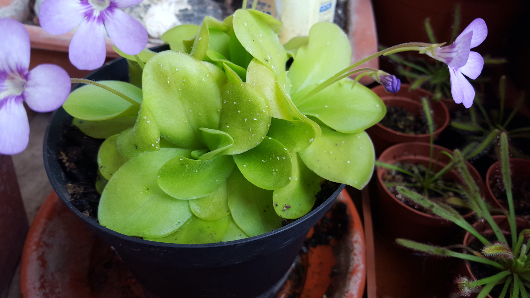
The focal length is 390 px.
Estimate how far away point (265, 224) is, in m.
0.150
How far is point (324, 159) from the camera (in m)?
0.155
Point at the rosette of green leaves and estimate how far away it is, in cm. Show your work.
Location: (231, 131)
Edges: (102, 195), (361, 86)
Size in the image = √((361 - 102)² + (195 - 86)²) = 281 px
Actual size ≈ 10.6 cm
Distance = focal length × actual size / size in the image = 390 × 10.6 / 281 = 14.7 cm
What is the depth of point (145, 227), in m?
0.139
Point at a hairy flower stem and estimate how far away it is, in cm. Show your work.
Location: (372, 56)
Edges: (299, 101), (440, 44)
Size in the image = √((440 - 299)² + (101 - 44)²) = 152 px
Actual size ≈ 5.3 cm
Distance = focal length × actual size / size in the image = 390 × 5.3 / 152 = 13.6 cm
